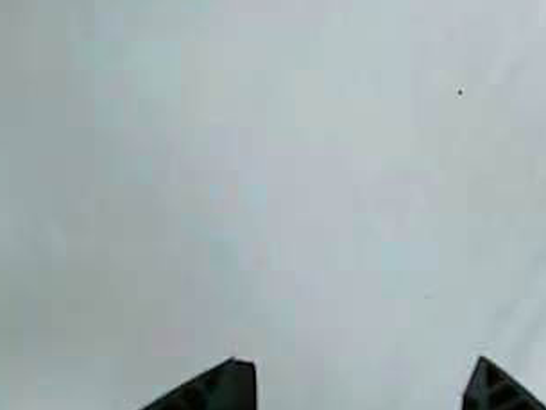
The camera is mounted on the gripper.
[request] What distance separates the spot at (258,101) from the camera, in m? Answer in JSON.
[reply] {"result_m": 0.244}
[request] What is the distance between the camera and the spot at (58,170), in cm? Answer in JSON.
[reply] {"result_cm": 25.4}
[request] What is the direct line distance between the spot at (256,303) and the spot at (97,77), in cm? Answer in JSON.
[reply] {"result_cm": 8.4}
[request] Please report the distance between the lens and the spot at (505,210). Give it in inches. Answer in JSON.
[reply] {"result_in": 9.5}
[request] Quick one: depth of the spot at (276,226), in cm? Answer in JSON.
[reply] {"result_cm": 24.9}
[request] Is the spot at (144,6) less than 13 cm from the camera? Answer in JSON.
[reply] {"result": false}
